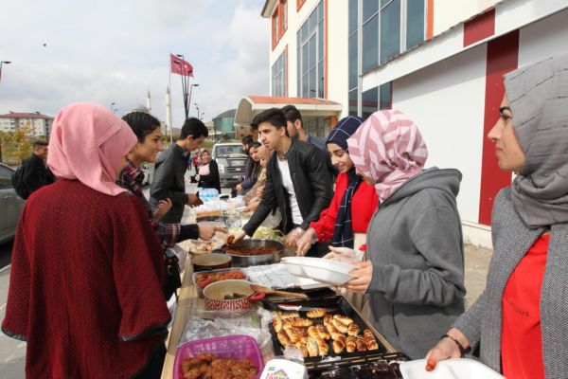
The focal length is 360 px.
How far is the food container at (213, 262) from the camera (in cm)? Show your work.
Opposite edges: (191, 263), (231, 259)
True span ≈ 26.6 cm
Apparent span = sqrt((231 - 191)^2 + (263 - 259)^2) = 40 px
Depth = focal length * true span / apparent span = 360 * 26.6 / 40 = 239.4 cm
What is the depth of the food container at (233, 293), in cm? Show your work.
Opposite edges: (202, 291), (257, 292)
True span ≈ 28.3 cm
Apparent span = sqrt((257 - 202)^2 + (292 - 291)^2) = 55 px
Depth = focal length * true span / apparent span = 360 * 28.3 / 55 = 185.2 cm
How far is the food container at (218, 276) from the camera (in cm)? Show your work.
Opposite edges: (195, 286), (242, 270)
True span ≈ 29.1 cm
Apparent span = sqrt((242 - 195)^2 + (286 - 270)^2) = 50 px
Depth = focal length * true span / apparent span = 360 * 29.1 / 50 = 209.5 cm
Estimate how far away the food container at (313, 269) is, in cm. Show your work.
Opposite edges: (281, 261), (351, 275)
True span ≈ 28.9 cm
Apparent span = sqrt((351 - 281)^2 + (275 - 261)^2) = 71 px
Depth = focal length * true span / apparent span = 360 * 28.9 / 71 = 146.5 cm
